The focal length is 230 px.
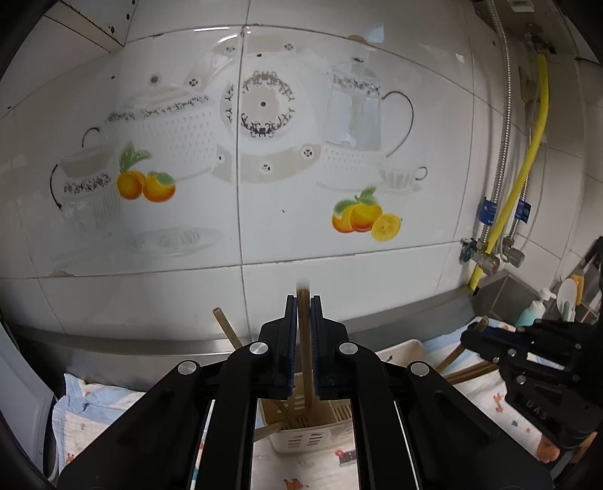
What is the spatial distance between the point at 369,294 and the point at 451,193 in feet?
0.642

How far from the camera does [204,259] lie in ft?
0.752

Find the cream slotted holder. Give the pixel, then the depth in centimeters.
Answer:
(313, 439), 18.3 centimeters

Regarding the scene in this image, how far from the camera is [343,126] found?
0.211 metres

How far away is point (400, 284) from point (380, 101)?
10.21 inches

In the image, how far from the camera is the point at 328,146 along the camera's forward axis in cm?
21.6

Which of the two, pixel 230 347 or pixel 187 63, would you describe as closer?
pixel 187 63

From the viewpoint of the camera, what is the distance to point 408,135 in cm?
23.4

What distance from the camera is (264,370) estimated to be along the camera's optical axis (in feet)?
0.238

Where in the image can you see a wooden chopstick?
[304,362]

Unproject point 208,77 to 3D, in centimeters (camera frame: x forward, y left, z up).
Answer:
(15.5, 8.5, 14.9)

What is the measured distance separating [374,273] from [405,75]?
0.861 ft

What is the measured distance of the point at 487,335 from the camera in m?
0.124

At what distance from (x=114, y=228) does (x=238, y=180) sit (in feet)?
0.480

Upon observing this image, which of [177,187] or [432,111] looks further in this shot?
[432,111]

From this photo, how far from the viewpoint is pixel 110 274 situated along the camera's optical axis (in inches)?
7.85

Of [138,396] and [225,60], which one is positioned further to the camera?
[138,396]

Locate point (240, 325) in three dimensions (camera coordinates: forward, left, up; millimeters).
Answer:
(279, 82, -105)

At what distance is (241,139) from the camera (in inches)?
7.51
